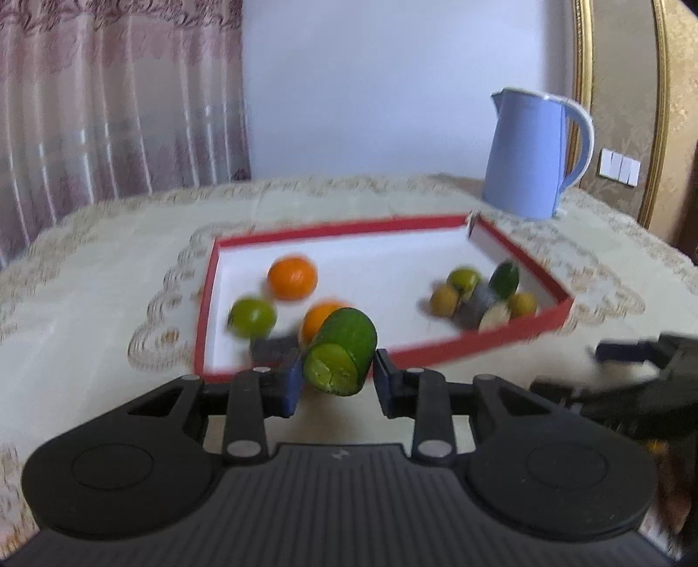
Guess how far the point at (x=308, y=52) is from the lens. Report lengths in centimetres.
Approx. 98.4 cm

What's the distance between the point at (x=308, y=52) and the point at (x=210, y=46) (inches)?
Approx. 14.7 in

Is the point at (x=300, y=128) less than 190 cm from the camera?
Yes

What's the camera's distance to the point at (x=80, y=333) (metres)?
Approx. 0.236 m

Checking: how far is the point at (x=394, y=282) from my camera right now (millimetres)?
Approx. 315 mm

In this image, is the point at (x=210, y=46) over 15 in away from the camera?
Yes

